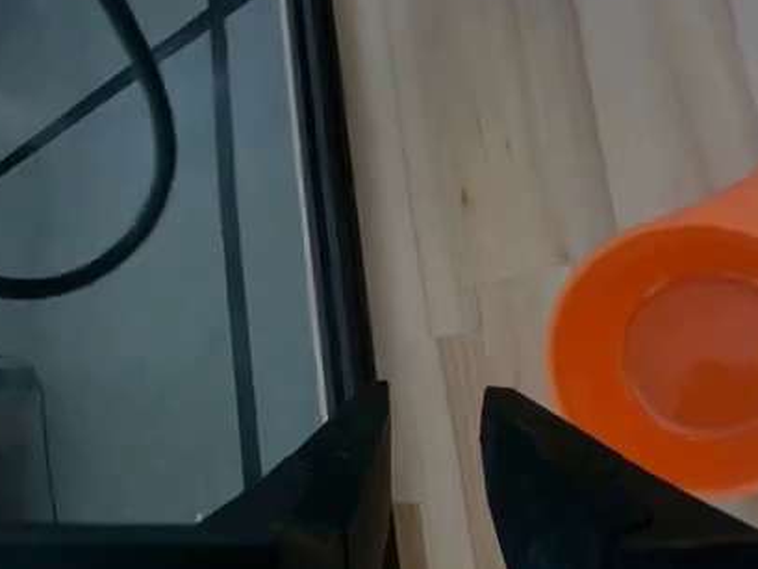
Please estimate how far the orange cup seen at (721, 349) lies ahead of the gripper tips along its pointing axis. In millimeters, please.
Roughly 105 mm.
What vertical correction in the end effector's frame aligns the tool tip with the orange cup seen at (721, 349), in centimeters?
Move the gripper 3.3 cm down.
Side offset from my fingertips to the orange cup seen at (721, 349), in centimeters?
Best guess: 11.1 cm right.
